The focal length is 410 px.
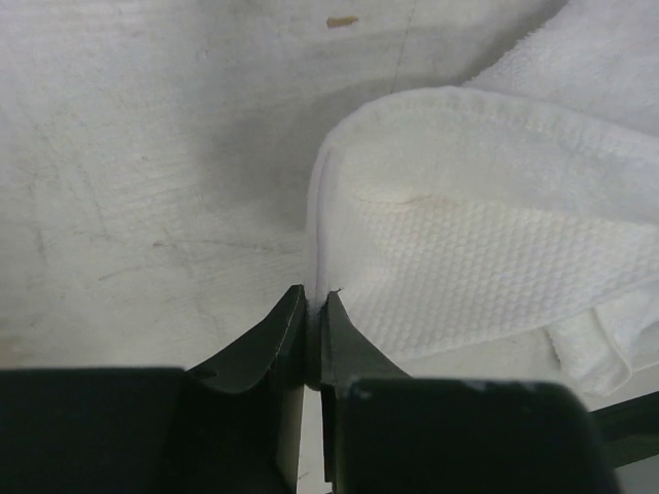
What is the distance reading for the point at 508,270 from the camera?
188mm

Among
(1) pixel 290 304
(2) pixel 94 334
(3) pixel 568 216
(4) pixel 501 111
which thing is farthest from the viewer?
(2) pixel 94 334

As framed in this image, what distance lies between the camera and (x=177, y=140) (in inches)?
6.60

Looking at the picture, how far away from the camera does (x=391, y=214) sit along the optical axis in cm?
19.4

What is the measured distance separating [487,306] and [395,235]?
0.176 feet

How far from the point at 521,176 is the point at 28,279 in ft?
0.754

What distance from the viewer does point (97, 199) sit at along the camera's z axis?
0.567 feet

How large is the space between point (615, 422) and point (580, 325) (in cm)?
20.5

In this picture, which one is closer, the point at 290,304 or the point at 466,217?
the point at 290,304

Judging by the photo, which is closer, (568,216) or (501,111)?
(501,111)

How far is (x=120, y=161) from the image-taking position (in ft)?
0.547

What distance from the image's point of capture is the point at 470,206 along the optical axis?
7.54 inches

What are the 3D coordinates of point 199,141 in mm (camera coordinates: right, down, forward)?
(-54, -46, 170)

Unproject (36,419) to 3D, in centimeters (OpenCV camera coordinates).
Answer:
(-2.3, 1.3, 3.2)

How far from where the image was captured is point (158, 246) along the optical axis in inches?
7.50

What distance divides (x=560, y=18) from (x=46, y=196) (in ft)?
0.751

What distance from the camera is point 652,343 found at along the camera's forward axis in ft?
1.008

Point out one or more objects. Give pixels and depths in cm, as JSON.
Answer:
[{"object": "towel", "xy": [463, 258], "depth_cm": 19.0}]
